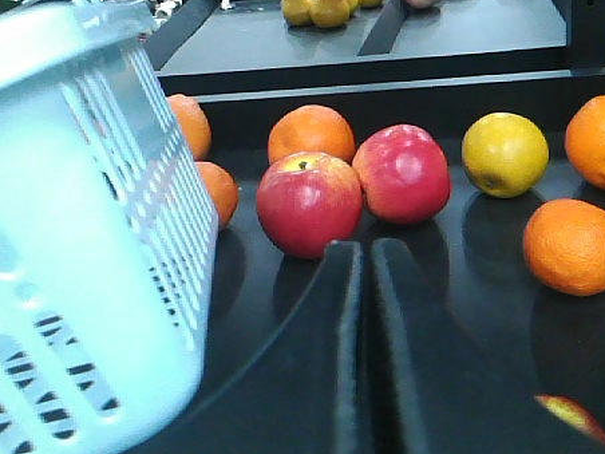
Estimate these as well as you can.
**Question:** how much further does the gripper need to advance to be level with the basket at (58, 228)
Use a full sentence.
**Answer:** The axial distance from the jaws to the basket at (58, 228) is 0.131 m.

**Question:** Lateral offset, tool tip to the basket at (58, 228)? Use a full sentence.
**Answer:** Relative to the jaws, the side-to-side position of the basket at (58, 228) is 0.117 m left.

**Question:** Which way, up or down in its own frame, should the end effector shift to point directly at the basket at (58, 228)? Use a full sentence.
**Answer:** In gripper coordinates, the vertical direction toward the basket at (58, 228) is down.

